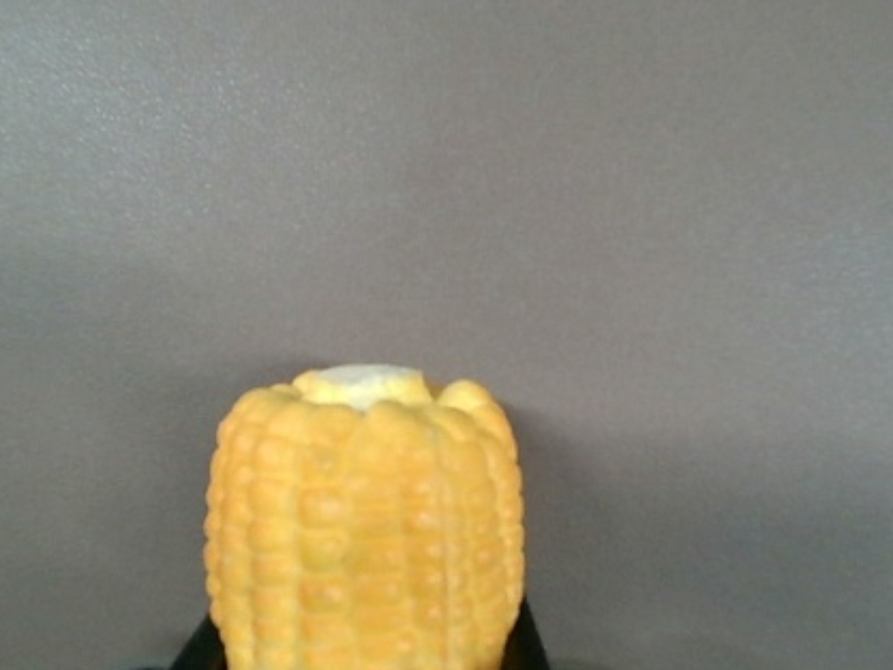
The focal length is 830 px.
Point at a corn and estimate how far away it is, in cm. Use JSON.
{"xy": [367, 534], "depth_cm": 11.6}
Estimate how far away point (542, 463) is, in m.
0.158
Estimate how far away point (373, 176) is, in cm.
15.8
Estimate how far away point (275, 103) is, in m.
0.158
